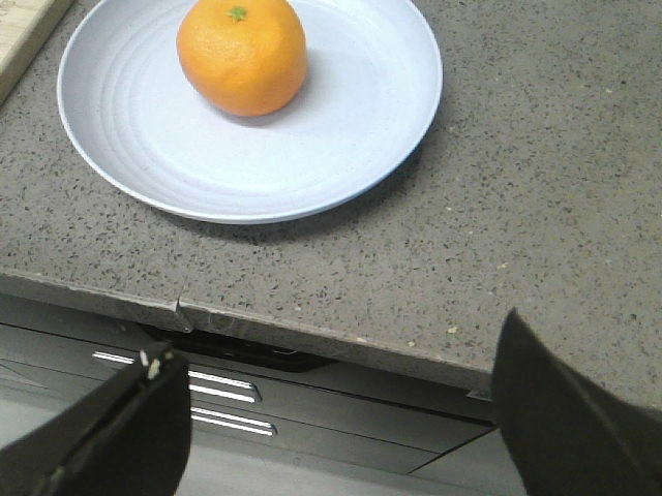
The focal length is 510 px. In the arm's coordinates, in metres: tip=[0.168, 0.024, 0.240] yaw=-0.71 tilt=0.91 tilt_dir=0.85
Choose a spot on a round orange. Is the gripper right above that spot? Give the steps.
Round orange: at (240, 47)
Going straight down, the gripper lands at: (337, 462)
Error right in the picture ~ -0.048 m
Error up in the picture ~ 0.197 m
Picture right, in the arm's axes = (cos(yaw), sin(yaw)) = (cos(-0.71), sin(-0.71)) = (0.758, -0.652)
Picture up, in the arm's axes = (-sin(yaw), cos(yaw)) = (0.652, 0.758)
Move = error right * picture right + error up * picture up = -0.048 * (0.758, -0.652) + 0.197 * (0.652, 0.758) = (0.092, 0.181) m
Goal = tip + move = (0.168, 0.024) + (0.092, 0.181) = (0.260, 0.205) m
Distance to move = sqrt(0.092**2 + 0.181**2) = 0.203 m
Lined up (within 0.02 m)? 0.203 >= 0.02, so no
